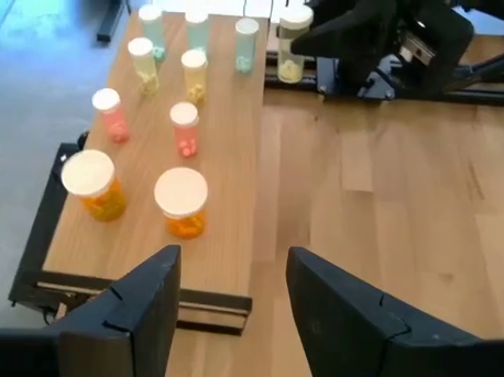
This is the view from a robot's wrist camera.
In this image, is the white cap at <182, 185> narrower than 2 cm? No.
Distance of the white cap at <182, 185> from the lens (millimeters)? 315 mm.
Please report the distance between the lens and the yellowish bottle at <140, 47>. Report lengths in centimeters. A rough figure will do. 40 cm.
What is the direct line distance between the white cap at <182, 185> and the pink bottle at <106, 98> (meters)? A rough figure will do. 0.14 m.
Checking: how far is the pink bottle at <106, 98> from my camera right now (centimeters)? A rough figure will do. 37 cm.
